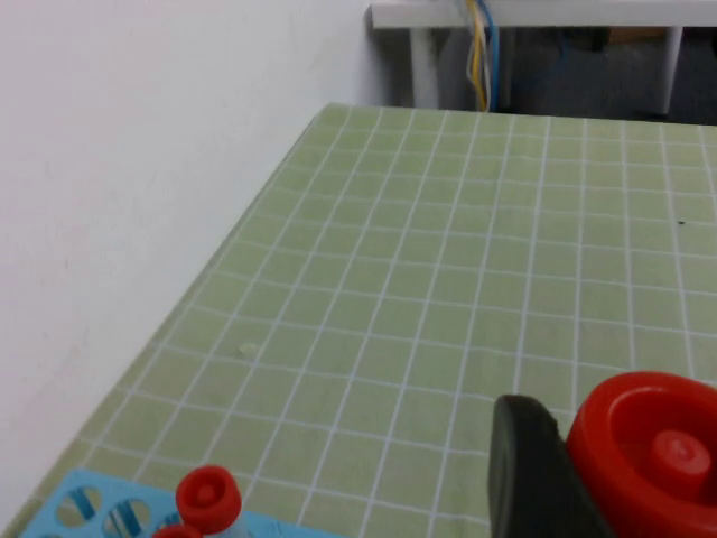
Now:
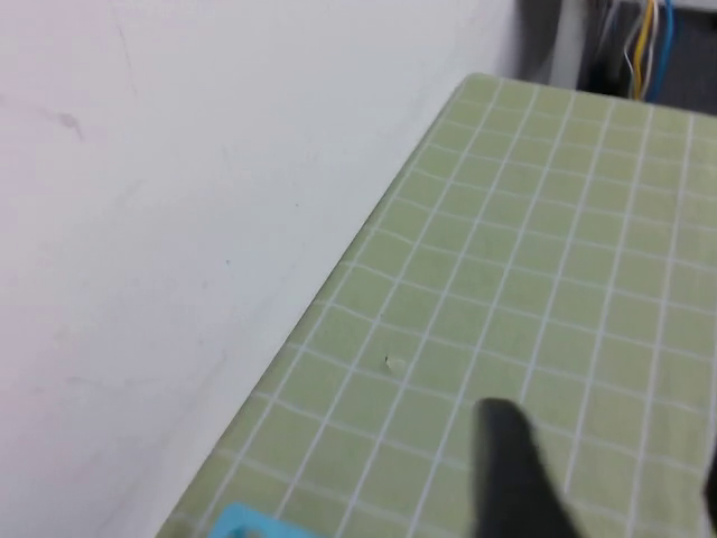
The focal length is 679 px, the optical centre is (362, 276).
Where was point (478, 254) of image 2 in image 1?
[326, 251]
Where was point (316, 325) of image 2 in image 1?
[176, 326]
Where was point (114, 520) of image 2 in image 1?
out of view
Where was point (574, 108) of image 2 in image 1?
[413, 123]
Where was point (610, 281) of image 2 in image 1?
[438, 259]
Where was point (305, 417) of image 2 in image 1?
[163, 403]
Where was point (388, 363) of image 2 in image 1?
[241, 349]
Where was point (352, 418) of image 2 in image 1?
[206, 398]
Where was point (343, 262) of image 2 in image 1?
[203, 271]
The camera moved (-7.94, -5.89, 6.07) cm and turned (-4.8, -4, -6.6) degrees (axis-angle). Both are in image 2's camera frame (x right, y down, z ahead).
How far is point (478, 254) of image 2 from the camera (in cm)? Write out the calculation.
Match in image 1: (326, 251)
Lens distortion: small
Corrected for the turn = (326, 251) rotated by (4.8, 4, 6.6) degrees = (380, 193)
Disparity in x = 380 - 478 = -98 px
Pixels from centre = 380 - 362 = 18 px
Depth = (focal length × move right - pixels from centre × move ahead) / disparity = (679 × (-7.94) - 18 × 6.07) / (-98) = (-5391.26 - 109.26) / (-98) = -5500.52 / (-98) = 56.1 cm
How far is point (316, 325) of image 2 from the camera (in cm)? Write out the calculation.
Match in image 1: (176, 326)
Lens distortion: small
Corrected for the turn = (176, 326) rotated by (4.8, 4, 6.6) degrees = (225, 250)
Disparity in x = 225 - 316 = -91 px
Pixels from centre = 225 - 362 = -137 px
Depth = (focal length × move right - pixels from centre × move ahead) / disparity = (679 × (-7.94) - (-137) × 6.07) / (-91) = (-5391.26 - (-831.59)) / (-91) = -4559.67 / (-91) = 50.1 cm
